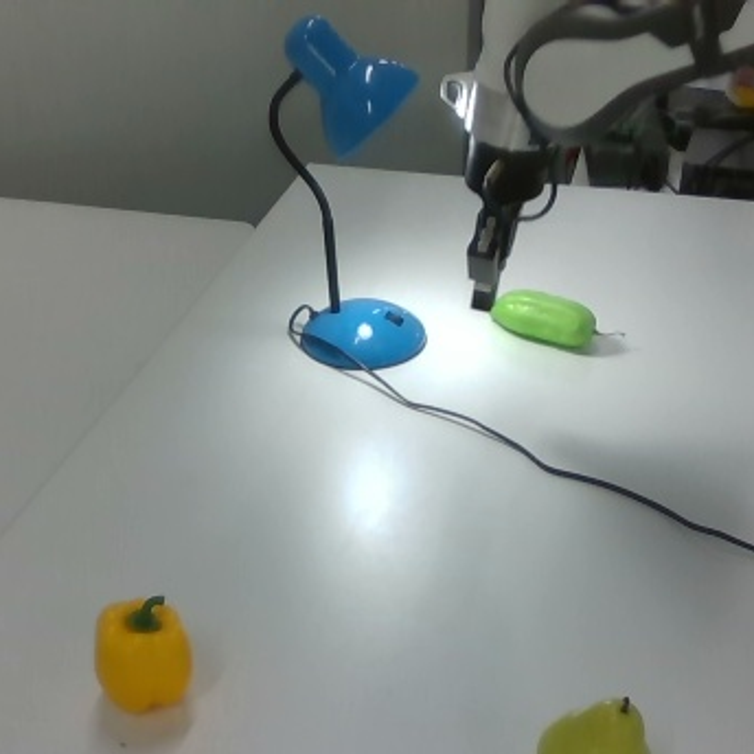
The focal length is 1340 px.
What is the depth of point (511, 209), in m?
1.284
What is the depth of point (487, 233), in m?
1.251
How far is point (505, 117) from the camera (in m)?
1.178
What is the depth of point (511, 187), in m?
1.226
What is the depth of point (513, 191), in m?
1.229
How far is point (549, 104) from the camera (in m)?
1.049
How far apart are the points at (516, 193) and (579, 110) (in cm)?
19.0
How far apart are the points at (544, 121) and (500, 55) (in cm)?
12.4
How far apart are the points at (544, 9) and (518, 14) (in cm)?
2.2
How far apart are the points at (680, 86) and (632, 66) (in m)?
0.039
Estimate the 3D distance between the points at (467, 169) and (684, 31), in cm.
29.2
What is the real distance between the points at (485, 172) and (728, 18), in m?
0.297
